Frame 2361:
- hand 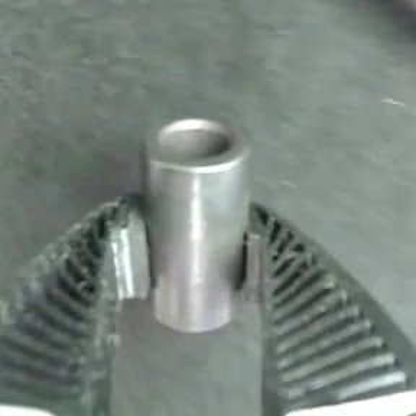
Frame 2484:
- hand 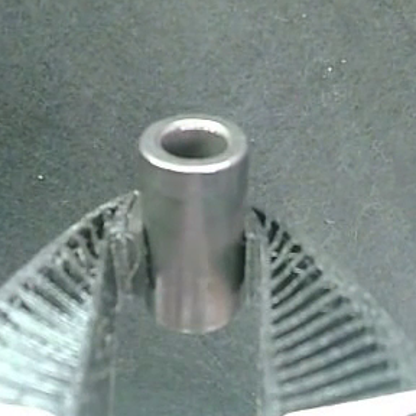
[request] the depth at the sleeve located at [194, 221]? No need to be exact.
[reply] approx. 120 mm
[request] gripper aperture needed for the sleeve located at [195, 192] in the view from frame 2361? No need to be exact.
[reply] approx. 18 mm
